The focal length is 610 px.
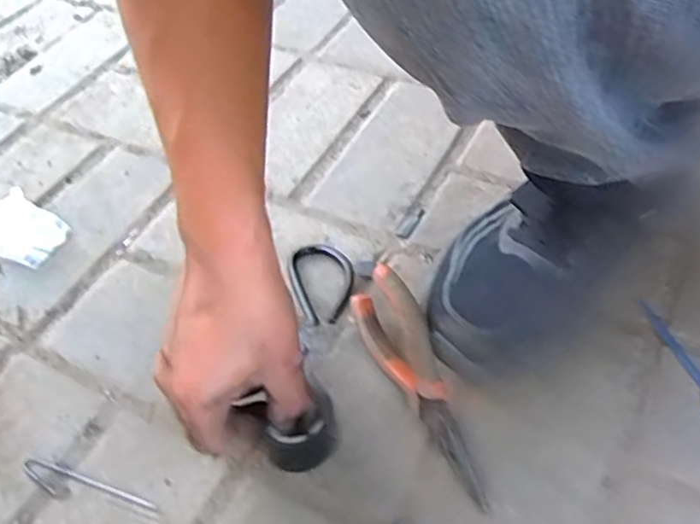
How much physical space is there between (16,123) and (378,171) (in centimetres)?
37.8

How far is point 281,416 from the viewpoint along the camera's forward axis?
1.162 feet

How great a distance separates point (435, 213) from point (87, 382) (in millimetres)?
289

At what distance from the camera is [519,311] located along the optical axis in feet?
1.233

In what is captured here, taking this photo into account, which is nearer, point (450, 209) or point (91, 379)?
point (91, 379)

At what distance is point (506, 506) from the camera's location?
35.2cm

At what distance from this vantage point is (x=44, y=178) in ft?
1.902

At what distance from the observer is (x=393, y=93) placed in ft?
2.001

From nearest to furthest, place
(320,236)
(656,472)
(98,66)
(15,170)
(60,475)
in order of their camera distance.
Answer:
(656,472) < (60,475) < (320,236) < (15,170) < (98,66)

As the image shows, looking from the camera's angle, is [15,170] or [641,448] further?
[15,170]

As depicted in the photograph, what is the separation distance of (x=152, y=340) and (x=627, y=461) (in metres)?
0.329

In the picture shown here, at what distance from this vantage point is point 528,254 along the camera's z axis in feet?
1.287

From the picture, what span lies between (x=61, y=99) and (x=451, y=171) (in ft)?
1.384

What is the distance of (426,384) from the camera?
37.9 cm

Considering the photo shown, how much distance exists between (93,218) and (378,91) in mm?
291

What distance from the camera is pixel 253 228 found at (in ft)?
1.057

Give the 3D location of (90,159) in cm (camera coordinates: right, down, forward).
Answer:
(-24.4, -9.7, 59.1)

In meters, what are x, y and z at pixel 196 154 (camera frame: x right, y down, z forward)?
(-0.077, -0.054, 0.312)

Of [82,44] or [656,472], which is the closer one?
[656,472]

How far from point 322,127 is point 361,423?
30.1cm

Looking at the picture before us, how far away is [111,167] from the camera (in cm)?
58.2

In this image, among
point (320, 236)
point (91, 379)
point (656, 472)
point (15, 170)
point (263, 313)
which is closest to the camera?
point (263, 313)

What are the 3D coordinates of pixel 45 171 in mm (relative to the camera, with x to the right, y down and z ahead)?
(-282, -84, 585)
